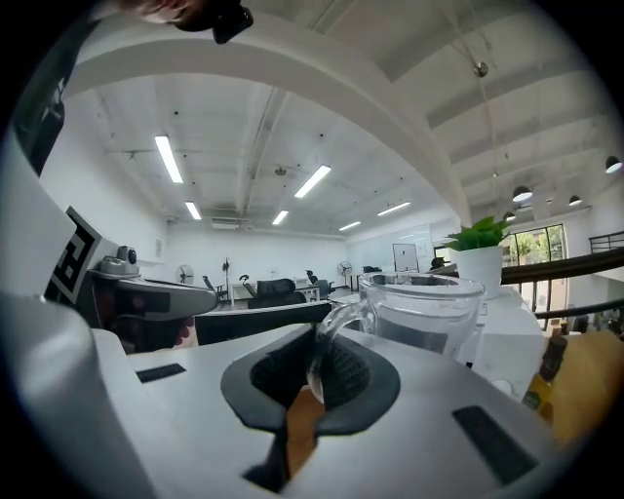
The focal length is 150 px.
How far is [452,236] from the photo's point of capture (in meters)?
0.271

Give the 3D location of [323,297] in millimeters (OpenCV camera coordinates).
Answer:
(182, 1195, 3727)

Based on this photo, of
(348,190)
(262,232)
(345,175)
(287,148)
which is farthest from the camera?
(262,232)

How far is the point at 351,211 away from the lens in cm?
648.9

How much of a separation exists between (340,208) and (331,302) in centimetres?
609.0

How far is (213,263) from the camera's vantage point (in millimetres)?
4967

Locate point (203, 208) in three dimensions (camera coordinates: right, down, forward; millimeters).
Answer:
(-4045, -1564, 4439)

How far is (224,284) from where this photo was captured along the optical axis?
16.578 ft

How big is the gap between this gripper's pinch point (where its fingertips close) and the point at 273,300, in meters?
1.242

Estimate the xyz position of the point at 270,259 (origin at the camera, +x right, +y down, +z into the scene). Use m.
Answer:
(-1.828, 0.326, 5.771)

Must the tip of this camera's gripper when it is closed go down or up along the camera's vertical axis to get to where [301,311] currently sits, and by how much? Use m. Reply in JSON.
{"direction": "down", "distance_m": 0.104}

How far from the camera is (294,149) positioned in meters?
2.924

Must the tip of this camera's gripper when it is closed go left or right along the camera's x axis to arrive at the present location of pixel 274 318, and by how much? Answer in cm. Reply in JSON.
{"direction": "left", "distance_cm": 9.8}

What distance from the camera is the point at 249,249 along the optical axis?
553.4 cm

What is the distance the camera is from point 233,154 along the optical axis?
2592 mm

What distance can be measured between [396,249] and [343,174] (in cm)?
294.1

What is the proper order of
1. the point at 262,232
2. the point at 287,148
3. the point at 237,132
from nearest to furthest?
the point at 237,132
the point at 287,148
the point at 262,232

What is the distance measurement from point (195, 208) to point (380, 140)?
4.480 m

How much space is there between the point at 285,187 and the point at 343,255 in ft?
13.612

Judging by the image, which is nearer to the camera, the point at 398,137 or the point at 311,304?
the point at 311,304

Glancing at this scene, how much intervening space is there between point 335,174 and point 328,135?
1421 millimetres

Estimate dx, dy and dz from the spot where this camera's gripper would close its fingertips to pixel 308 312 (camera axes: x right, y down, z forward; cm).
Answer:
(-1.3, 10.9, 27.2)

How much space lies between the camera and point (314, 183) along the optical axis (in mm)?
2955

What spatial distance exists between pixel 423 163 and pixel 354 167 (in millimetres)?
2692

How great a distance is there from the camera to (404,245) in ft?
15.352

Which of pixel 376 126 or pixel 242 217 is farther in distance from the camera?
pixel 242 217

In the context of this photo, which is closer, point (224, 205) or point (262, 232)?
point (224, 205)
